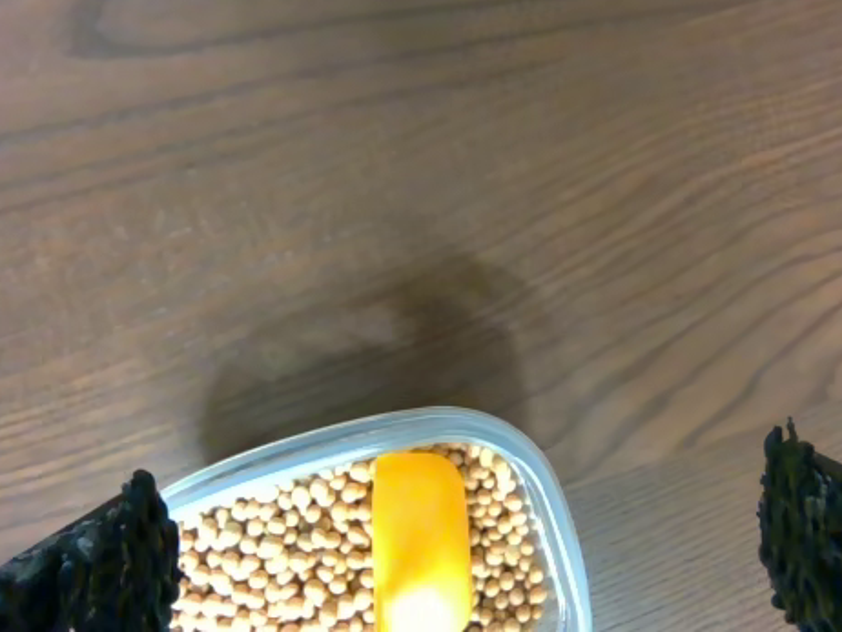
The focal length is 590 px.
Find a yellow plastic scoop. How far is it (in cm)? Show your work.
Pixel: (423, 585)
Endpoints: (372, 542), (469, 542)
Span in pixels = 469 - 372 = 97 px
Actual span ≈ 3.2 cm
Depth = focal length × actual span / span in pixels = 590 × 3.2 / 97 = 19.5 cm
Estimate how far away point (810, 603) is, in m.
0.083
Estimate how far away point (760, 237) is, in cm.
29.1
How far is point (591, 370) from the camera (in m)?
0.283
